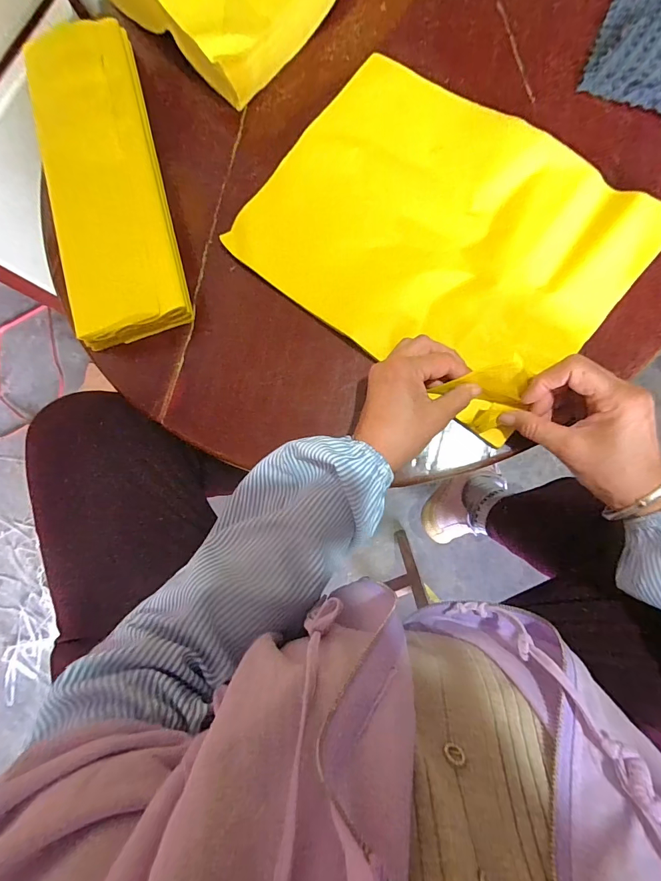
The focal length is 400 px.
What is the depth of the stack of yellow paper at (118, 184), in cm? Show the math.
Endpoints: (64, 22), (137, 338)
True size ≈ 35.0 cm
Size in pixels = sqrt((137 - 64)^2 + (338 - 22)^2) = 324 px
Depth = focal length * true size / size in pixels = 400 * 35.0 / 324 = 43.2 cm
